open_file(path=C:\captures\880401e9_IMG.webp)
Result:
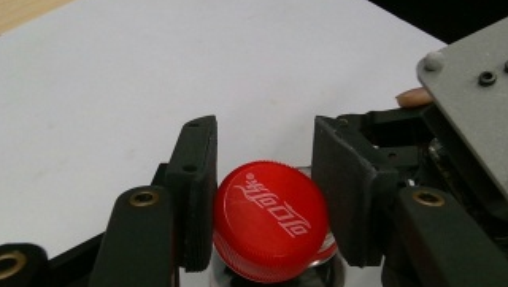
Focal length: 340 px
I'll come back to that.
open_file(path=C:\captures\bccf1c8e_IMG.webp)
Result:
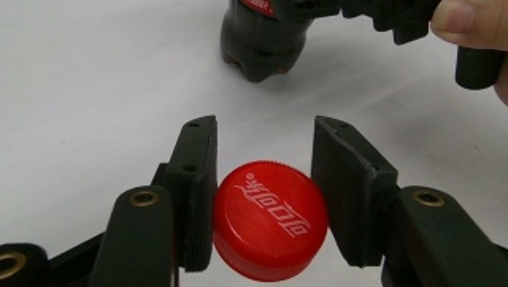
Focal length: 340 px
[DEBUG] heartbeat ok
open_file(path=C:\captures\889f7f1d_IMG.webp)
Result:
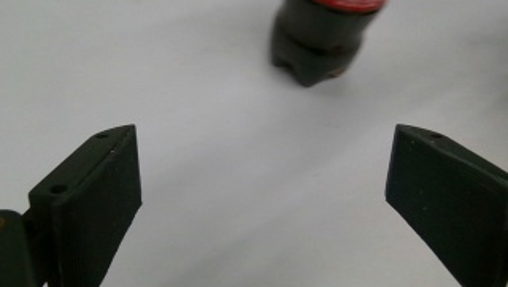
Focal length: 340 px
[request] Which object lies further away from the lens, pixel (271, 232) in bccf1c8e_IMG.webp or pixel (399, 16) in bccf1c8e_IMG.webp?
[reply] Pixel (399, 16) in bccf1c8e_IMG.webp.
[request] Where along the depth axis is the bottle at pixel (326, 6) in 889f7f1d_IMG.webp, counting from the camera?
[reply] 0.193 meters.
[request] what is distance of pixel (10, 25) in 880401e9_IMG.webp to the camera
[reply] 0.375 meters.
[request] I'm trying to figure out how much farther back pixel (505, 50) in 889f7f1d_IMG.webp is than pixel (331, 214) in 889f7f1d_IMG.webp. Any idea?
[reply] 0.110 meters.
